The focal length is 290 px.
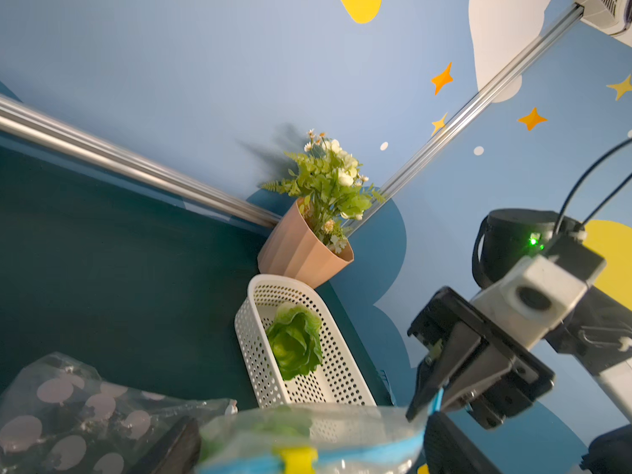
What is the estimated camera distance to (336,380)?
1.919 feet

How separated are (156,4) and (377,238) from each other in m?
0.744

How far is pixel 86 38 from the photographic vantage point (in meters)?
0.382

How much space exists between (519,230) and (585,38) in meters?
0.846

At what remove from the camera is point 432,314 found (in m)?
0.243

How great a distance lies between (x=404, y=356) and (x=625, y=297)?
19.71 inches

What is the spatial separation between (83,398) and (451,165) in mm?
936

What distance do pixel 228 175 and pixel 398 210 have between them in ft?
1.782

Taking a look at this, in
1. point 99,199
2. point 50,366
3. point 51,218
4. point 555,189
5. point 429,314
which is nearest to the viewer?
point 429,314

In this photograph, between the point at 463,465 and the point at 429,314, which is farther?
the point at 429,314

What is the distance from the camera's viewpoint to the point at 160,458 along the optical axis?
6.8 cm

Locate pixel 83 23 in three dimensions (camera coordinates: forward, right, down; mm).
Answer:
(371, -289, -248)

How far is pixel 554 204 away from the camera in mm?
717

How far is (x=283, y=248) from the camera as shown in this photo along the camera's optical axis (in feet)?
2.051

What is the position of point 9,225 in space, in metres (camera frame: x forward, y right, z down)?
(0.352, -0.381, -0.013)

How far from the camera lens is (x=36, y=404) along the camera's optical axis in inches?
9.64

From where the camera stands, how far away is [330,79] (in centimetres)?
58.7

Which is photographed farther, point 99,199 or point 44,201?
point 99,199

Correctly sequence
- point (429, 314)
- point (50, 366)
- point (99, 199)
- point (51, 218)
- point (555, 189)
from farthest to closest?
point (555, 189), point (99, 199), point (51, 218), point (50, 366), point (429, 314)

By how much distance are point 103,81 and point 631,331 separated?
0.673 m

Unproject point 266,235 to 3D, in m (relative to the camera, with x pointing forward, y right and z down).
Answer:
(0.805, -0.141, 0.002)

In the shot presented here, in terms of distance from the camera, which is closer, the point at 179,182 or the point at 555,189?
the point at 179,182

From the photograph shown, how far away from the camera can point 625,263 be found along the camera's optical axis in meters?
0.629
